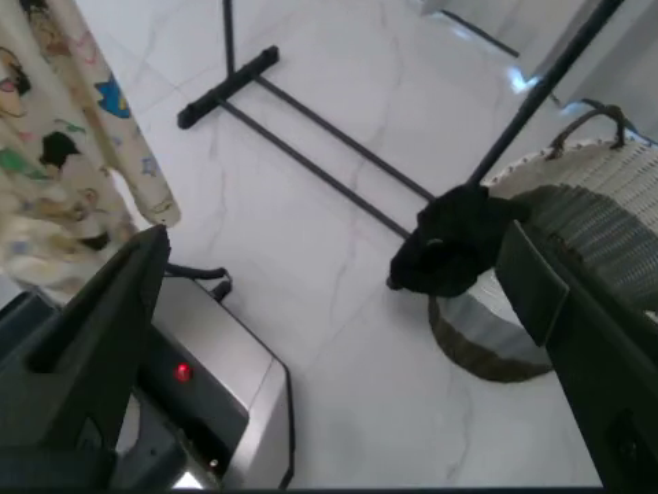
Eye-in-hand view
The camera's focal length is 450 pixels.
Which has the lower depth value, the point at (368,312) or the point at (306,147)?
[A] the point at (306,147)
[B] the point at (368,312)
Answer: [B] the point at (368,312)
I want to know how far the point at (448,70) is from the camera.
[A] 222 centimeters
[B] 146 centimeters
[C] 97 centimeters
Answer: [B] 146 centimeters
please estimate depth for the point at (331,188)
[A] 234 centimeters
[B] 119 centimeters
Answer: [B] 119 centimeters
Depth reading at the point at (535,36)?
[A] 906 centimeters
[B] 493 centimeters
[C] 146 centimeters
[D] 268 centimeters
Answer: [C] 146 centimeters
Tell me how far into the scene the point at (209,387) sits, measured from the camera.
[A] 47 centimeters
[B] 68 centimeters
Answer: [B] 68 centimeters
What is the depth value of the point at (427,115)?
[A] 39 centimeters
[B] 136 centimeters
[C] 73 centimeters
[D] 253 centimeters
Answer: [B] 136 centimeters
